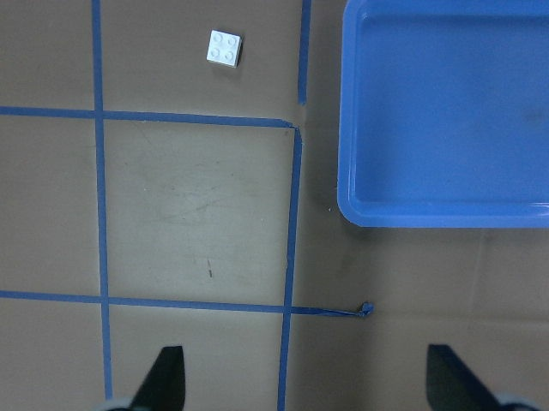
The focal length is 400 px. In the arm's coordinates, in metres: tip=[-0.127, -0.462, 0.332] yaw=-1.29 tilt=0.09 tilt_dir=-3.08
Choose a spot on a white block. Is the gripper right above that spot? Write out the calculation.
White block: at (224, 49)
Where the gripper would land: (291, 201)
Offset right in the picture ≈ -0.076 m
Offset up in the picture ≈ 0.178 m
Picture right, in the arm's axes = (cos(yaw), sin(yaw)) = (cos(-1.29), sin(-1.29)) = (0.277, -0.961)
Picture up, in the arm's axes = (-sin(yaw), cos(yaw)) = (0.961, 0.277)
Move = offset right · picture right + offset up · picture up = -0.076 · (0.277, -0.961) + 0.178 · (0.961, 0.277) = (0.150, 0.122) m
Goal = tip + move = (-0.127, -0.462) + (0.150, 0.122) = (0.023, -0.340) m
Distance to move = √(0.150² + 0.122²) = 0.193 m
Lined up (within 0.02 m)? 0.193 ≥ 0.02, so no
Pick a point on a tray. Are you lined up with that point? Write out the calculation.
Tray: at (444, 109)
Where the gripper would land: (291, 201)
Offset right in the picture ≈ 0.180 m
Offset up in the picture ≈ 0.109 m
Picture right, in the arm's axes = (cos(yaw), sin(yaw)) = (cos(-1.29), sin(-1.29)) = (0.277, -0.961)
Picture up, in the arm's axes = (-sin(yaw), cos(yaw)) = (0.961, 0.277)
Move = offset right · picture right + offset up · picture up = 0.180 · (0.277, -0.961) + 0.109 · (0.961, 0.277) = (0.155, -0.143) m
Goal = tip + move = (-0.127, -0.462) + (0.155, -0.143) = (0.028, -0.605) m
Distance to move = √(0.155² + (-0.143)²) = 0.211 m
Lined up (within 0.02 m)? 0.211 ≥ 0.02, so no
